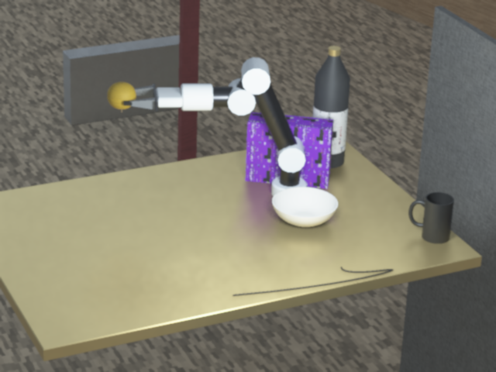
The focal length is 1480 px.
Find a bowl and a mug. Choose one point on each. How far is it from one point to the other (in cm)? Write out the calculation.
Bowl: pixel (304, 205), depth ≈ 356.9 cm
Mug: pixel (435, 217), depth ≈ 341.5 cm
Difference across the image ≈ 29.5 cm
Depth difference = 356.9 − 341.5 = 15.4 cm
Straight-line distance = √(difference across the image² + depth difference²) = √(29.5² + 15.4²) = 33.3 cm
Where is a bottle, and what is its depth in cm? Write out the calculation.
Pixel: (333, 101)
Edges: (313, 105), (347, 107)
Size in pixels = √((347 − 313)² + (107 − 105)²) = 34 px
Physical size ≈ 8.5 cm
Distance = focal length × physical size ÷ size in pixels = 1480 × 8.5 ÷ 34 = 370.0 cm
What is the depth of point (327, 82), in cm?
367.5
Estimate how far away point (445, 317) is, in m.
4.154
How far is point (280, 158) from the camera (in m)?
3.554
